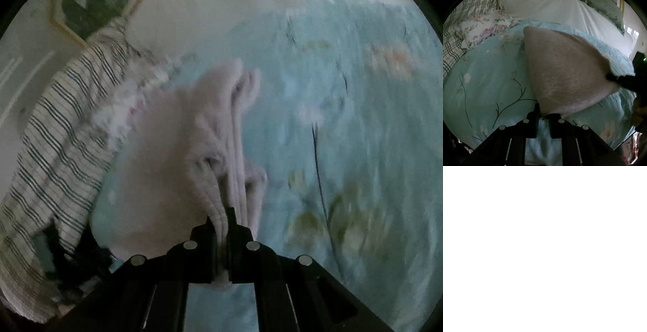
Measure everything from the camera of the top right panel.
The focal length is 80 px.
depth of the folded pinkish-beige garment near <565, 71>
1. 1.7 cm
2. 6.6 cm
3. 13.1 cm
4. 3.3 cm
3. 13.1 cm
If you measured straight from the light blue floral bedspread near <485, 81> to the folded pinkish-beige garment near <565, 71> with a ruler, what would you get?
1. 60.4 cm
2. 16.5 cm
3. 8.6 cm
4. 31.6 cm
2. 16.5 cm
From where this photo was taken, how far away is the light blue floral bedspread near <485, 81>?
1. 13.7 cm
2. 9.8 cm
1. 13.7 cm
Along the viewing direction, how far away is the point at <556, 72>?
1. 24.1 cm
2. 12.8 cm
2. 12.8 cm
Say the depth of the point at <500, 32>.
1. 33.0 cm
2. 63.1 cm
1. 33.0 cm
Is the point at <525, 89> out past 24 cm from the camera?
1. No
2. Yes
1. No
